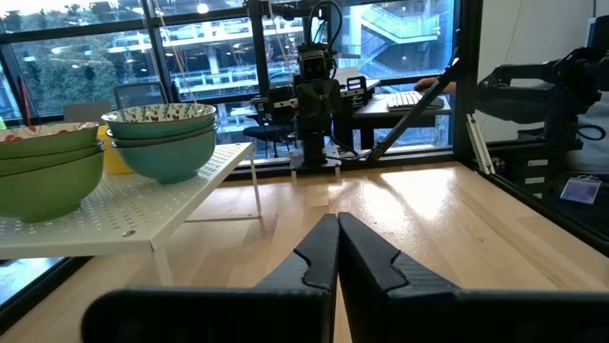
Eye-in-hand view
Q: Please tell me the depth of point (501, 27) as seen from the camera. (Unit: inches) Answer in a sentence.
A: Point (501, 27) sits about 101.3 in away.
Q: which is nearer, point (548, 40) or point (342, 159)
Answer in a sentence.
A: The nearer one is point (342, 159).
Q: Estimate how far point (501, 27) lies from point (561, 131) in the physical scene. (Unit: inches) Tell me briefly.
A: 94.2 in
Q: What's the distance from my viewpoint to point (335, 209) in inches? Answer in a sentence.
A: It's roughly 22.8 in from the lens.
Q: nearer the camera? point (37, 167) or point (584, 75)
Answer in a sentence.
A: The closer one is point (37, 167).
Q: What's the distance from my viewpoint to point (561, 131) in inches? Tell me briefly.
A: Maybe 29.1 in.
